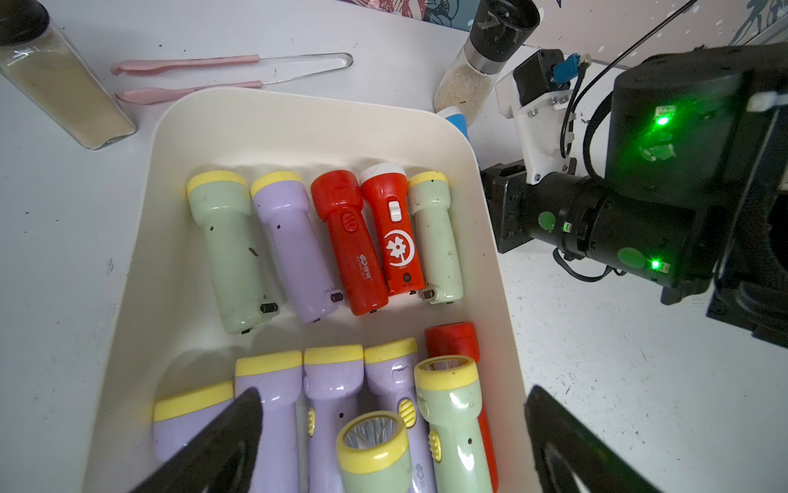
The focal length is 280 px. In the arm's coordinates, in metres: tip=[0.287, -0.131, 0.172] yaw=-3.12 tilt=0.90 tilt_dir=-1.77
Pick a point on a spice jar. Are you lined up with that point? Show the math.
Spice jar: at (507, 21)
Where the gripper would land if it went straight down: (350, 380)
Offset right in the picture ≈ 0.120 m
Offset up in the picture ≈ 0.285 m
Picture right, in the arm's axes = (cos(yaw), sin(yaw)) = (cos(-3.12), sin(-3.12)) = (-1.000, -0.022)
Picture up, in the arm's axes = (-sin(yaw), cos(yaw)) = (0.022, -1.000)
Move = offset right * picture right + offset up * picture up = 0.120 * (-1.000, -0.022) + 0.285 * (0.022, -1.000) = (-0.114, -0.288) m
Goal = tip + move = (0.287, -0.131) + (-0.114, -0.288) = (0.173, -0.419) m
Length of the move = sqrt((-0.114)^2 + (-0.288)^2) = 0.310 m
Lined up (within 0.02 m)? 0.310 >= 0.02, so no
